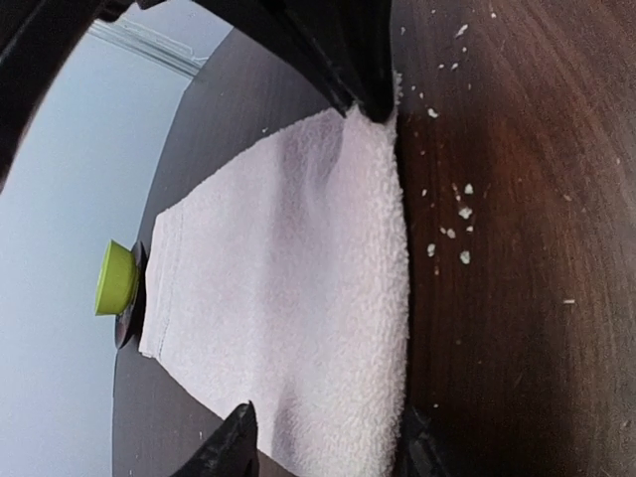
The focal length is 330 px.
Which way should the bowl near x=120, y=273 be pushed to move it toward the middle of the photo, right or left? Answer in JSON. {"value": "right"}
For someone being photographed and looking back at this camera, is the bowl near x=120, y=273 on their right or left? Answer in JSON. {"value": "right"}
